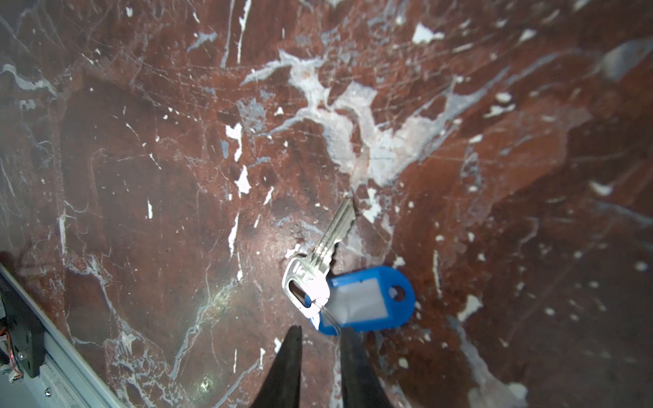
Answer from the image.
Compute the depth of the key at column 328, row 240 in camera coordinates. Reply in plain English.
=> 10.1 cm or so.
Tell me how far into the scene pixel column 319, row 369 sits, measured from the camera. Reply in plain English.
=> It's about 11.1 cm away.
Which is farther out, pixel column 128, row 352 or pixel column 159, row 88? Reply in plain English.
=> I'd go with pixel column 128, row 352.
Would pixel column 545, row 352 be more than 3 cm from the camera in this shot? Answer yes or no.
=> Yes.
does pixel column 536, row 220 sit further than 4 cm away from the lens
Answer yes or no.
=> Yes.
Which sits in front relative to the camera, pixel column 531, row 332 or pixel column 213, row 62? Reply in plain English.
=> Closer: pixel column 531, row 332
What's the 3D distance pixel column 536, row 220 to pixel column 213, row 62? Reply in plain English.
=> approx 14.8 cm
